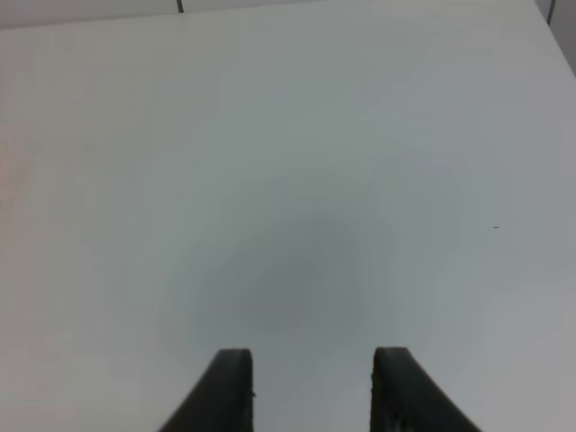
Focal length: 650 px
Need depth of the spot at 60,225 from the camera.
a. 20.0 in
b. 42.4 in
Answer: a.
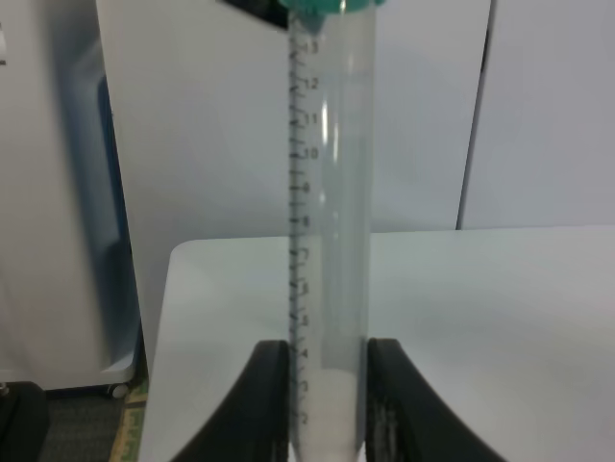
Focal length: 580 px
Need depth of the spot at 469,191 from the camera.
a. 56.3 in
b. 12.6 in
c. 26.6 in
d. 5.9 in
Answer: c.
